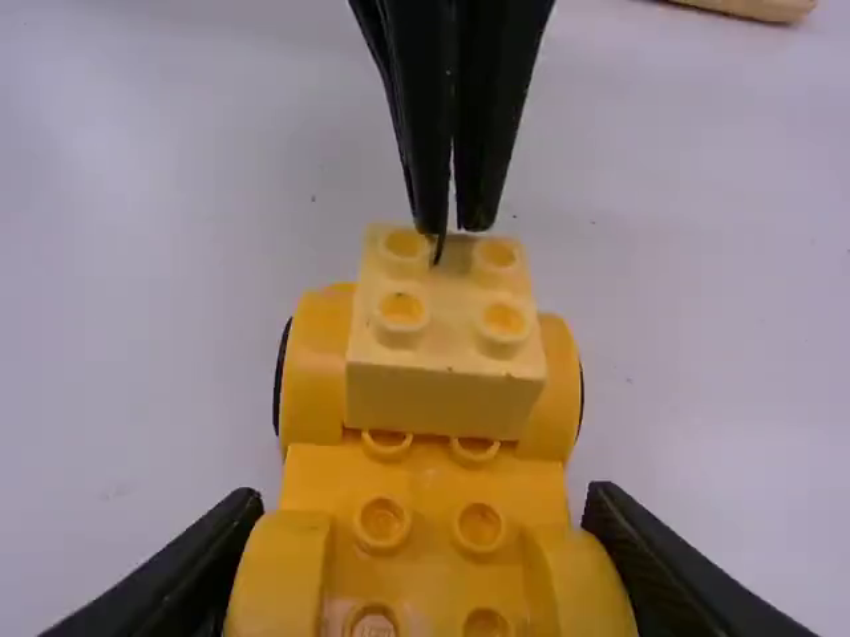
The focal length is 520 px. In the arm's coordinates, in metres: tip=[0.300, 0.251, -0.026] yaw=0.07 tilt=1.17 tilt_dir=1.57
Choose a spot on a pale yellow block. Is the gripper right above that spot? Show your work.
Pale yellow block: pixel (445, 385)
Spot straight below the gripper: (430, 515)
Offset right in the image ≈ -0.001 m
Offset up in the image ≈ 0.012 m
Image right, in the arm's axes = (cos(yaw), sin(yaw)) = (cos(0.07), sin(0.07)) = (0.998, 0.070)
Image up, in the arm's axes = (-sin(yaw), cos(yaw)) = (-0.070, 0.998)
Move = offset right × image right + offset up × image up = -0.001 × (0.998, 0.070) + 0.012 × (-0.070, 0.998) = (-0.002, 0.012) m
New position = tip + move = (0.300, 0.251) + (-0.002, 0.012) = (0.298, 0.263) m
Length of the move = √((-0.002)² + 0.012²) = 0.012 m
Lined up (within 0.02 m)? 0.012 < 0.02, so yes
